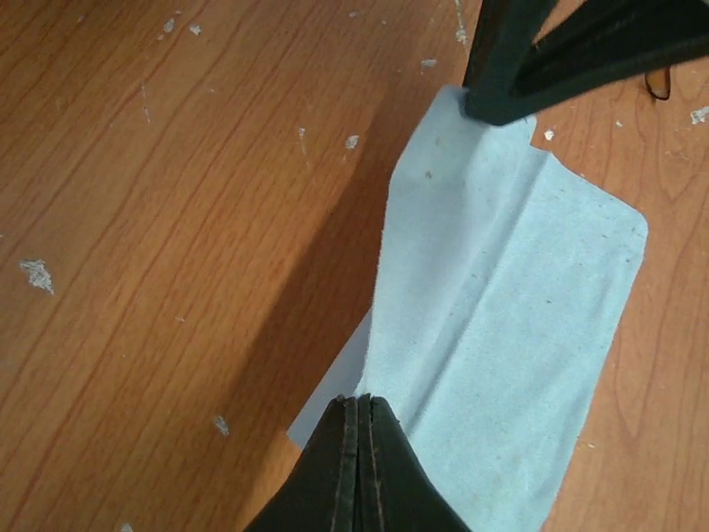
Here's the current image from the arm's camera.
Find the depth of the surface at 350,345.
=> Approximately 13.5 cm.
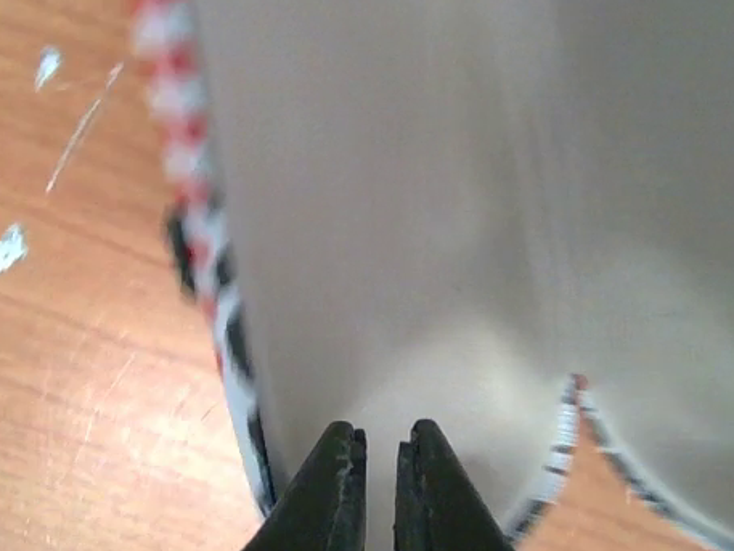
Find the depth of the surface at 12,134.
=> Approximately 12.1 cm.
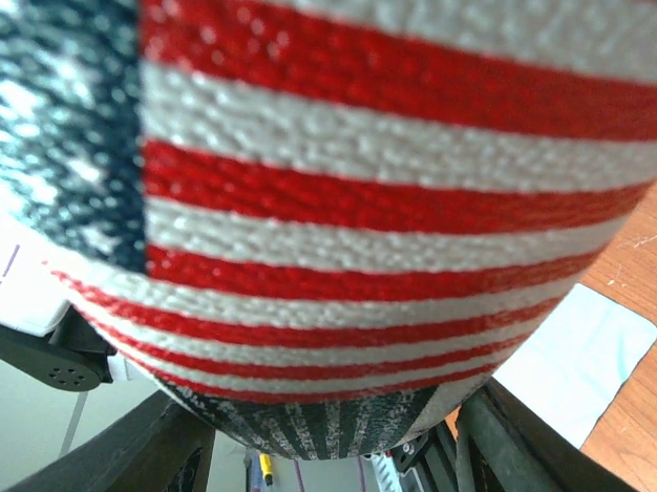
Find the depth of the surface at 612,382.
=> Approximately 29.9 cm.
